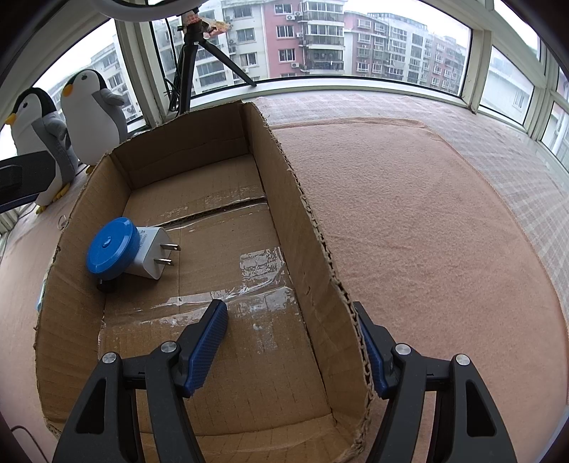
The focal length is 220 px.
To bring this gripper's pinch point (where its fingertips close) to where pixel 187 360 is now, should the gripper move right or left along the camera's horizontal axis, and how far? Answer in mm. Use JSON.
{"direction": "left", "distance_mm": 36}

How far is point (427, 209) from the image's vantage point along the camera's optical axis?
0.543ft

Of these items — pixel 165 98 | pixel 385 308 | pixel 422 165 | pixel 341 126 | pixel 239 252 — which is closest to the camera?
pixel 385 308

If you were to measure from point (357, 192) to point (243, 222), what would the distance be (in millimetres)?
101

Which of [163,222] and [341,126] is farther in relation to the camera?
[341,126]

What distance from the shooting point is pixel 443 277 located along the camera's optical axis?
12.8 cm

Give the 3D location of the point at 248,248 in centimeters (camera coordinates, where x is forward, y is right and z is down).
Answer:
(15.0, -2.5, 0.2)

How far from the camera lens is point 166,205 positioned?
18.3cm

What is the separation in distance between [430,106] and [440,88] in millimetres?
183

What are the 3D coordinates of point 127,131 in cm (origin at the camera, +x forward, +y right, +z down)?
(30.4, -30.8, -22.3)

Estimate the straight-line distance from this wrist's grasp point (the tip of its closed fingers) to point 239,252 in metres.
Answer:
0.049

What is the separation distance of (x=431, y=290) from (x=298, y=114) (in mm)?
302

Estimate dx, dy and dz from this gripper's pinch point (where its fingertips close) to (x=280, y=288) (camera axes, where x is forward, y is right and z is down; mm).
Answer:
(1, -4, -11)

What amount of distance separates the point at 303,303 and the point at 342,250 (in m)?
0.053

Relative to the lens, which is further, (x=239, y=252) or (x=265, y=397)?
(x=239, y=252)

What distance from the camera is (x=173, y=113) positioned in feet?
1.132

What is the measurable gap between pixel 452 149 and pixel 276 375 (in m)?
0.354

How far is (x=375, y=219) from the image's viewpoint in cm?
16.2

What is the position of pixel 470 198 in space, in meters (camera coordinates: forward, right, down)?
(0.173, 0.204, -0.052)

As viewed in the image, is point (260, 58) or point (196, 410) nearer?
point (196, 410)

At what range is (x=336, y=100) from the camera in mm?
339

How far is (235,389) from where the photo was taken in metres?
0.097

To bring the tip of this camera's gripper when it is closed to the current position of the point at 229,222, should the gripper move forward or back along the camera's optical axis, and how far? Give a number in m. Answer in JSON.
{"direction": "forward", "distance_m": 0.037}

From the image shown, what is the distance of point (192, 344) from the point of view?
75mm

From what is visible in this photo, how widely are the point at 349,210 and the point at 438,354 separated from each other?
0.416ft

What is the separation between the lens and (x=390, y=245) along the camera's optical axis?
0.148 metres

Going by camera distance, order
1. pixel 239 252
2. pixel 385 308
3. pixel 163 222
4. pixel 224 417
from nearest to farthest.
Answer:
pixel 224 417
pixel 385 308
pixel 239 252
pixel 163 222
